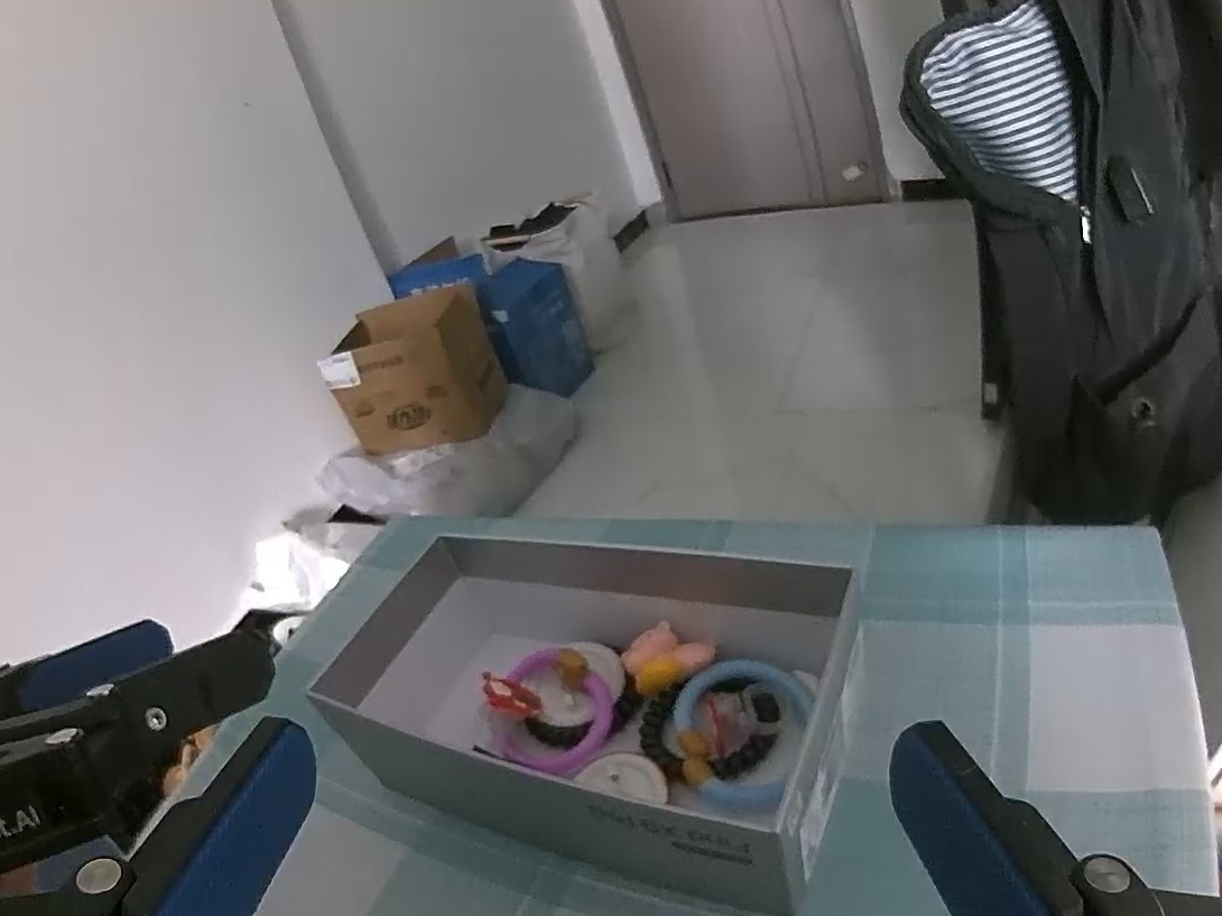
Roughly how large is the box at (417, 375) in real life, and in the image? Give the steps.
Physical size ≈ 29.3 cm
Edge pixels: (339, 404), (491, 348)
Size in the image = √((491 − 339)² + (404 − 348)²) = 162 px
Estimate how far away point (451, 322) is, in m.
1.107
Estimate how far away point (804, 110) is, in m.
2.005
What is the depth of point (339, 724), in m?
0.243
